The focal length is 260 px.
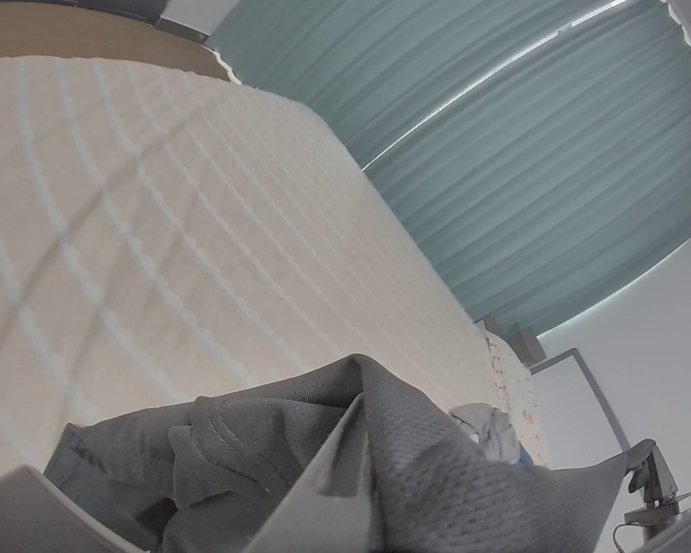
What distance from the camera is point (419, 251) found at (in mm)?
1273

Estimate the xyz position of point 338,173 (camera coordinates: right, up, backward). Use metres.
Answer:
(-0.034, 0.397, -0.973)

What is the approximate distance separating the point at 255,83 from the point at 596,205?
2.40 meters

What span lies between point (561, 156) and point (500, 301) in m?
1.02

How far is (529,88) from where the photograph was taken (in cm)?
101.9

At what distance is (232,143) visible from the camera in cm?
53.7

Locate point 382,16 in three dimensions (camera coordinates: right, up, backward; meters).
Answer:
(0.155, 1.520, -1.113)

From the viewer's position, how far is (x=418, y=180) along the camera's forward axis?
4.823 ft

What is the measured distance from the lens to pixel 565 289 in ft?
4.63

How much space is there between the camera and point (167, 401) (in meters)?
0.24

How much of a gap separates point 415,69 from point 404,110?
258 millimetres

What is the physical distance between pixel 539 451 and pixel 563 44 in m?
2.17

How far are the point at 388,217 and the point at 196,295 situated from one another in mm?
964

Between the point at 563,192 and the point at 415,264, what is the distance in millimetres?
1080

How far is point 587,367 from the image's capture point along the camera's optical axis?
3.515 feet

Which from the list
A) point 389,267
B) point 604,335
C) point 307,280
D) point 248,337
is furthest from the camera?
point 604,335

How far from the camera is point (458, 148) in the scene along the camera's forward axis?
131.0cm

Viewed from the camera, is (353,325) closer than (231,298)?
No

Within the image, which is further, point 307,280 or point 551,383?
point 551,383

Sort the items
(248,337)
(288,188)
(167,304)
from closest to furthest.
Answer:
(167,304), (248,337), (288,188)

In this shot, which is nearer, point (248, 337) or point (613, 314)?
point (248, 337)

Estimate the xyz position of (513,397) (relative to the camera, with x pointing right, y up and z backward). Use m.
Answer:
(0.725, -0.557, -0.964)

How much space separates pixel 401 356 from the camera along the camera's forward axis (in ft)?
2.03
